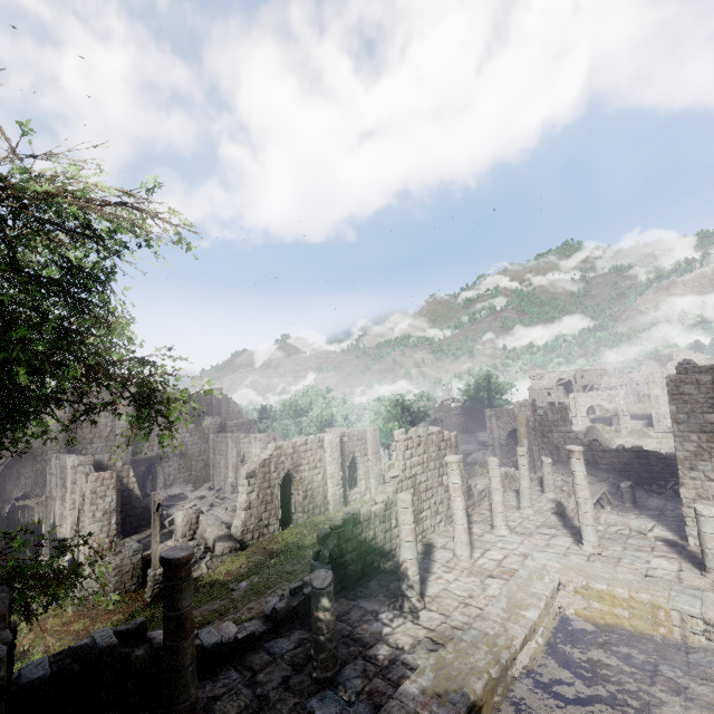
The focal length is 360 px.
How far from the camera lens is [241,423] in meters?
44.7

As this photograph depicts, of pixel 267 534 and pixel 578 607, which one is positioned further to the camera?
pixel 267 534

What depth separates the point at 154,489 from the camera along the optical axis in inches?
1639

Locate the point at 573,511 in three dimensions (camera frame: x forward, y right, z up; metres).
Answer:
(17.95, 10.91, -7.77)

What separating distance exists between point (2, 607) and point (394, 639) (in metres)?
9.19

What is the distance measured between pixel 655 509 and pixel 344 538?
16.2 m

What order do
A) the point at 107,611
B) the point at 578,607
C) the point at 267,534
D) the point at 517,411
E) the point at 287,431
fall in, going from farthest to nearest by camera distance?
the point at 287,431, the point at 517,411, the point at 267,534, the point at 107,611, the point at 578,607

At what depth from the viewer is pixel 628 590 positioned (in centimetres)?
1045

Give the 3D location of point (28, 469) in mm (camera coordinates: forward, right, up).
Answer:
(30000, -27609, -9422)

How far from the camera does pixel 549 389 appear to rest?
70188 millimetres

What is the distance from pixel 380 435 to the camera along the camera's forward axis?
125ft

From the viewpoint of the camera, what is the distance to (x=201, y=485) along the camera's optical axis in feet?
131

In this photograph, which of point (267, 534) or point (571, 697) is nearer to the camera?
point (571, 697)

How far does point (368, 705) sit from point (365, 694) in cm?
30

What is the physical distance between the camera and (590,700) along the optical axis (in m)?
7.80

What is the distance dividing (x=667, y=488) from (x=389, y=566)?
1725 centimetres

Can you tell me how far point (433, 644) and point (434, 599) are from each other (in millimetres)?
2094

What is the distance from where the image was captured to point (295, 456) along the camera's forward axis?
25.9 metres

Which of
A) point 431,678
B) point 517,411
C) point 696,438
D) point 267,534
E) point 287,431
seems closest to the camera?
point 431,678

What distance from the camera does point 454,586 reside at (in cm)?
1220

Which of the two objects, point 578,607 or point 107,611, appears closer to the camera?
point 578,607

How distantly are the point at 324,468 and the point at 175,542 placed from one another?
435 inches

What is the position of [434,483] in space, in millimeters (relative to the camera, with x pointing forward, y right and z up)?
(17281, 3753, -6129)
